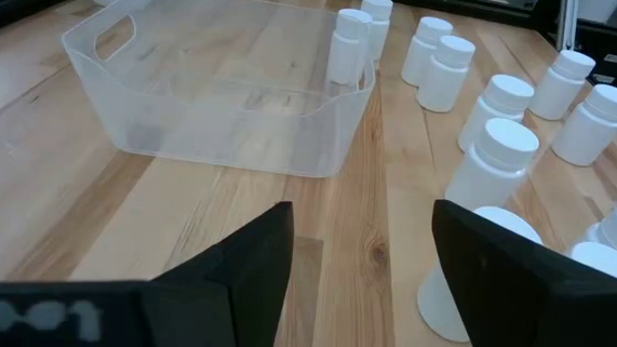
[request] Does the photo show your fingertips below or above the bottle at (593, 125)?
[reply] below
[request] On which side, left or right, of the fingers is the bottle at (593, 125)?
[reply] right
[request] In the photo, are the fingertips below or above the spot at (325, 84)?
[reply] below
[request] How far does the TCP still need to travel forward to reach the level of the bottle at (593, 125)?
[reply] 207 millimeters
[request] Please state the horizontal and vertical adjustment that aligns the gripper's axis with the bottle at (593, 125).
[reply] 222 millimeters right, then 26 millimeters down
